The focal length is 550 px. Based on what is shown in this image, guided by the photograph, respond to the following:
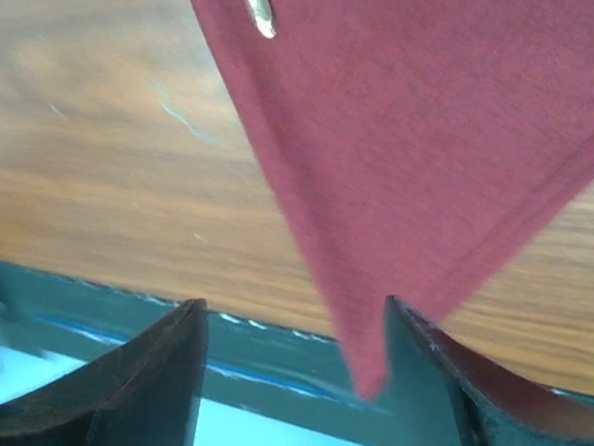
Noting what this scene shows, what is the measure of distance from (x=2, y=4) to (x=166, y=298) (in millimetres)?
226

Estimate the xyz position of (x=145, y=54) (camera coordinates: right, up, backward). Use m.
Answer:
(-0.082, 0.092, -0.298)

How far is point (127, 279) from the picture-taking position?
0.43 metres

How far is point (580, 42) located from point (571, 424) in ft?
0.65

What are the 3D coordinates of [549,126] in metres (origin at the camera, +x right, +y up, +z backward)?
(0.110, 0.042, -0.237)

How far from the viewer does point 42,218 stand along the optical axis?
42.6 cm

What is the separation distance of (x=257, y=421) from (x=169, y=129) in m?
0.28

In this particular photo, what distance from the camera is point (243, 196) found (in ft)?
1.09

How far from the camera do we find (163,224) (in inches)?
14.79

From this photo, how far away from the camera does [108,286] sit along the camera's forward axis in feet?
1.47

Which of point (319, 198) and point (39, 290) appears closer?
point (319, 198)

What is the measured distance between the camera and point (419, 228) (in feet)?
0.97

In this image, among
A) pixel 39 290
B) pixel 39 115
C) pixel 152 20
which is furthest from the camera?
pixel 39 290

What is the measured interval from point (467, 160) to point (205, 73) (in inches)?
5.63

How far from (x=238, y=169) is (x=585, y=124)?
181mm

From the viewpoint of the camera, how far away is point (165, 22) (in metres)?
0.28

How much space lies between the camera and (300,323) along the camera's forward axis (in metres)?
0.38

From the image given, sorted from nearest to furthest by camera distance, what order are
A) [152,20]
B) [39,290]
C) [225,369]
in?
[152,20], [225,369], [39,290]

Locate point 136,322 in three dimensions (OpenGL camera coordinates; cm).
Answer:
(-13.6, -8.4, -45.6)

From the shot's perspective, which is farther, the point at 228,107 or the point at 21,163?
the point at 21,163

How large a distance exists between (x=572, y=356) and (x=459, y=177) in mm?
133

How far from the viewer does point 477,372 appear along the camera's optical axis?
0.295 ft

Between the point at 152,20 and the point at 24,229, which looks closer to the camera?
the point at 152,20
